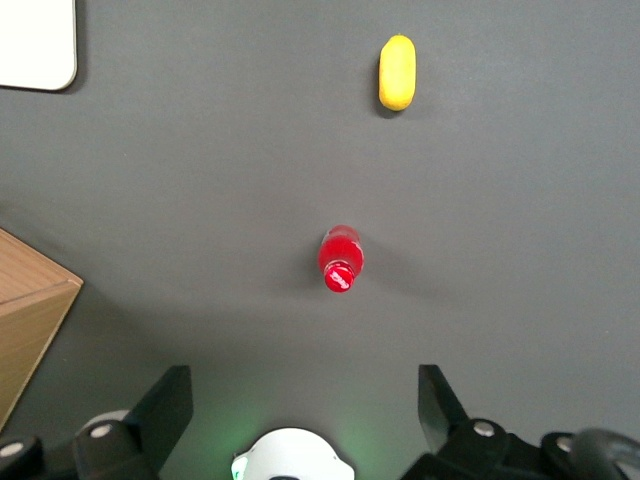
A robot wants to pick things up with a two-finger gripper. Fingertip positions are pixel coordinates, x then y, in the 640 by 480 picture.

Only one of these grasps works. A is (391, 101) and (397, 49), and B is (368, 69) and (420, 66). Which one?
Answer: B

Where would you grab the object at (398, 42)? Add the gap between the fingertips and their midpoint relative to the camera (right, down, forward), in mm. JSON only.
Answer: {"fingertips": [[370, 76], [419, 75]], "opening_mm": 62, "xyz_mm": [89, -209, 487]}

